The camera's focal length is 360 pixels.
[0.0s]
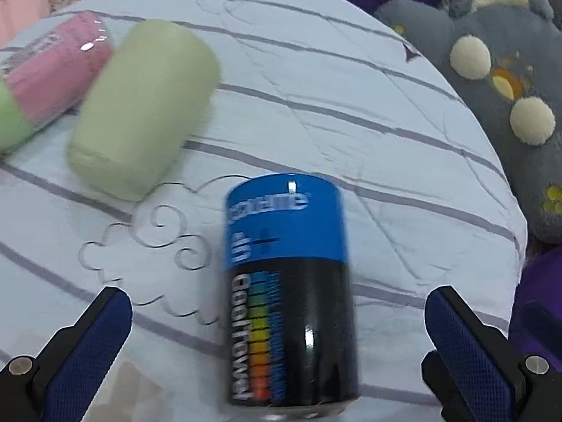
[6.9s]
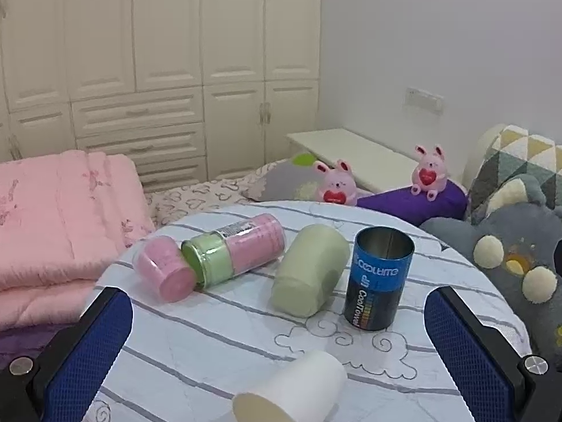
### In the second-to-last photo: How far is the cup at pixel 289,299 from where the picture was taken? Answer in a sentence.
The cup at pixel 289,299 appears at a camera distance of 140 mm.

